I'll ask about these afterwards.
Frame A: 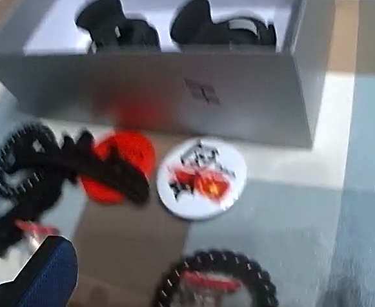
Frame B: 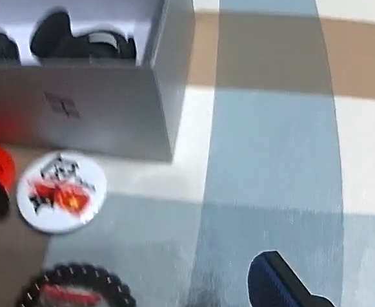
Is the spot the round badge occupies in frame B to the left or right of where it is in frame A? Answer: left
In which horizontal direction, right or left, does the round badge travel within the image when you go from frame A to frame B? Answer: left
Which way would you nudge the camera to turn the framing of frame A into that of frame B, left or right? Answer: right
